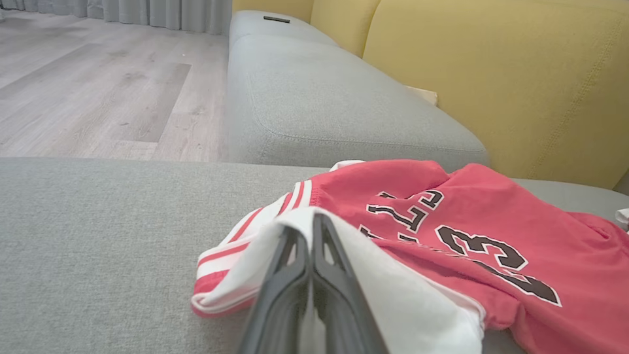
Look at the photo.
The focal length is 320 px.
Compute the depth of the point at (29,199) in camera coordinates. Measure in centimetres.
27 centimetres
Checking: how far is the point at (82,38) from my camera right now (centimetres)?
232 centimetres
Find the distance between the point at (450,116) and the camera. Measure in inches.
34 inches
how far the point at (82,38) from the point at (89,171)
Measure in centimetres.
268 centimetres
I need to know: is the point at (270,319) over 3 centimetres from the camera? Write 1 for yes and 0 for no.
1
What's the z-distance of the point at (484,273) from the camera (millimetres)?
201 millimetres
